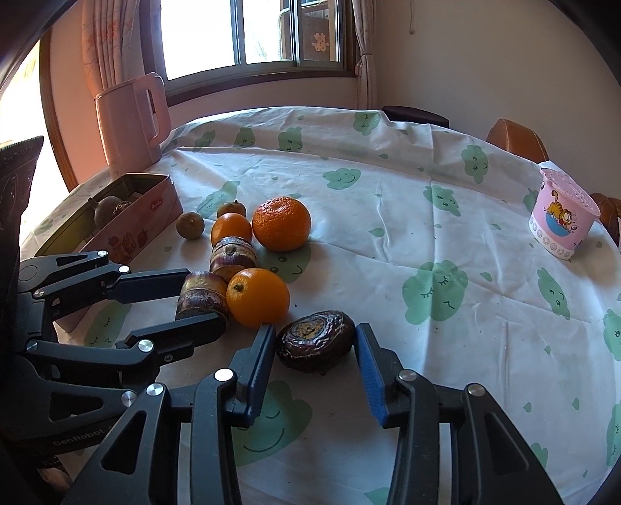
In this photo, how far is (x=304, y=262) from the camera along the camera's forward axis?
178 millimetres

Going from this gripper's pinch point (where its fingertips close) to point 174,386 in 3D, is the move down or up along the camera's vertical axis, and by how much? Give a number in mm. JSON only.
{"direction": "down", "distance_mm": 34}

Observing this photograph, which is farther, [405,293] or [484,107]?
[484,107]

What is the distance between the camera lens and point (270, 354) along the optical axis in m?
0.101

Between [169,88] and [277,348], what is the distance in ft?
4.504

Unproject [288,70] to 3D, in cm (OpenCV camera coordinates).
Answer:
(-17.6, -140.4, 126.0)

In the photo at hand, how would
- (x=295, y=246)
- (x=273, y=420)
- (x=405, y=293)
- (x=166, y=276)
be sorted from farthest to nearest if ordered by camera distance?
(x=295, y=246), (x=405, y=293), (x=166, y=276), (x=273, y=420)

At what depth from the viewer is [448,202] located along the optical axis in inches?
9.24

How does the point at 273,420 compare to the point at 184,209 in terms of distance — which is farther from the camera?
the point at 184,209

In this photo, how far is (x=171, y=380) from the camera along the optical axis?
114mm

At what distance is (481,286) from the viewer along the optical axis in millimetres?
154

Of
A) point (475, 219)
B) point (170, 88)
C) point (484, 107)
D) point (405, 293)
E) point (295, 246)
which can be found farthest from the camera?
point (484, 107)

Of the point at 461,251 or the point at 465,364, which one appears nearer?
the point at 465,364

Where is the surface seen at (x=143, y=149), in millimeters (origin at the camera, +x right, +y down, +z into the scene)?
(-353, -246, 356)

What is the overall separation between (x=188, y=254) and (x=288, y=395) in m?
0.148

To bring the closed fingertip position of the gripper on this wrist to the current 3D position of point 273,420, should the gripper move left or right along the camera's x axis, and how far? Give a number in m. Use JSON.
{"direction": "left", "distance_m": 0.022}

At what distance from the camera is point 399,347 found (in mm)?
128

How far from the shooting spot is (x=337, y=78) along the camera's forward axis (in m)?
1.533

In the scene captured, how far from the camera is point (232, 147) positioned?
0.362 m

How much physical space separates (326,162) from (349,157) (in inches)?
1.41

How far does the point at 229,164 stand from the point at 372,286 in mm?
283

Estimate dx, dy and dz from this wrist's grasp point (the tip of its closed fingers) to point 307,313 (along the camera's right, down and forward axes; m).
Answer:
(-0.005, -0.008, 0.018)

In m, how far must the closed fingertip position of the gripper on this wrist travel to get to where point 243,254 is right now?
0.066

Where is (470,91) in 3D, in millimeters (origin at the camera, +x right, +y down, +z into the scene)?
(1383, -1556, 1308)

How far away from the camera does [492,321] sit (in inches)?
5.24

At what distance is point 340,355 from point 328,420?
37 mm
